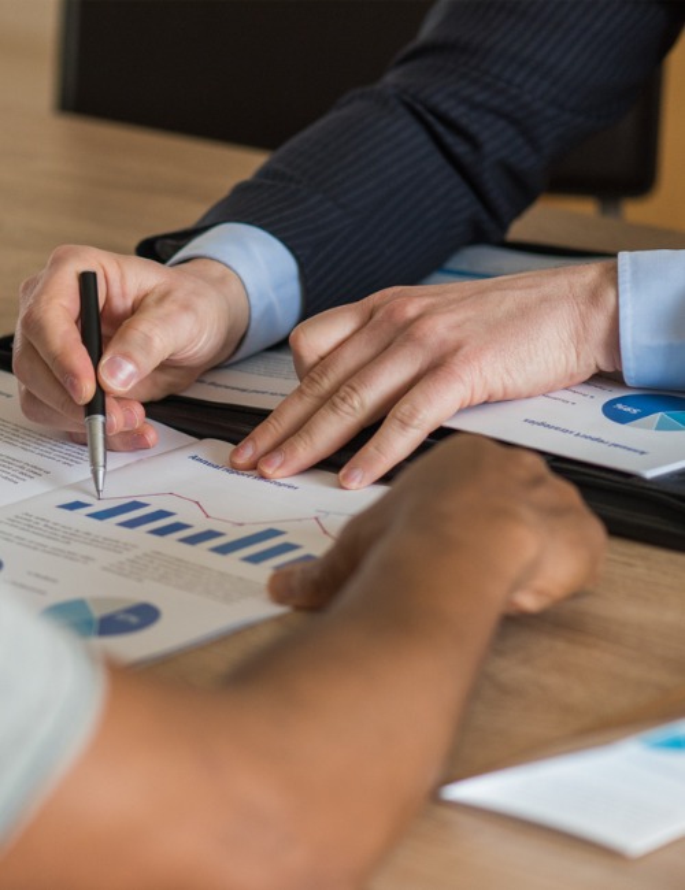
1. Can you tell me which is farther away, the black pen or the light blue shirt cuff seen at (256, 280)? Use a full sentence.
Of the black pen and the light blue shirt cuff seen at (256, 280), the one with the larger depth is the light blue shirt cuff.
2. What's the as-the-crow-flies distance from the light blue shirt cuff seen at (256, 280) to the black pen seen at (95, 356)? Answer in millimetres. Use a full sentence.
The vector from the light blue shirt cuff seen at (256, 280) to the black pen seen at (95, 356) has a length of 175 millimeters.
